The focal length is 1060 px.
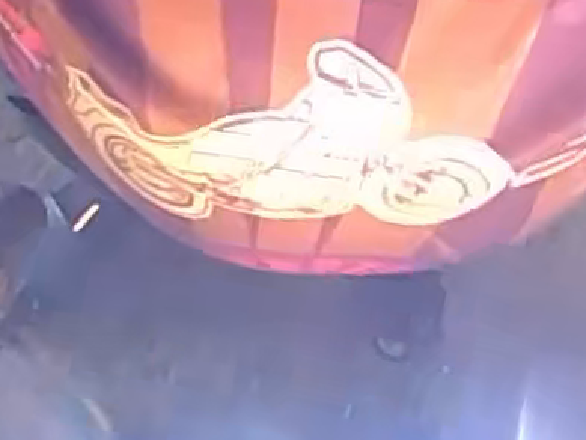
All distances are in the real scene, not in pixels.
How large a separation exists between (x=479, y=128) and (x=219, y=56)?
7.0 cm

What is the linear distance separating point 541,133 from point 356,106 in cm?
4.8

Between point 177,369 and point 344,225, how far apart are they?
3.204ft

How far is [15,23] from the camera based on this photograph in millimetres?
311

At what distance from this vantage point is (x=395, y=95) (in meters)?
0.274

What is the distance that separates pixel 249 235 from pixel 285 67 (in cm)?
8.1

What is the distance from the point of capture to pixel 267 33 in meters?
0.265

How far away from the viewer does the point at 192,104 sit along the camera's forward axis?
0.283m

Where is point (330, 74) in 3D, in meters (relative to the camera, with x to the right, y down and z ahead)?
(0.009, -0.036, 0.270)

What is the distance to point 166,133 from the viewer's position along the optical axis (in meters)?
0.291

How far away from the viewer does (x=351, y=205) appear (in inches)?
12.18

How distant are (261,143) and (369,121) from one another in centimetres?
3.0

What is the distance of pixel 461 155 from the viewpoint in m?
0.291

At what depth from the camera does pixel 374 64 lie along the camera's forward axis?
267 mm

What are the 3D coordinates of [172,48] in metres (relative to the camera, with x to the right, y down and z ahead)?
(-0.032, -0.045, 0.275)

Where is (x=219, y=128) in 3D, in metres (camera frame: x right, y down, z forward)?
(-0.020, -0.025, 0.287)

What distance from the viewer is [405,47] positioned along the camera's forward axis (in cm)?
26.5
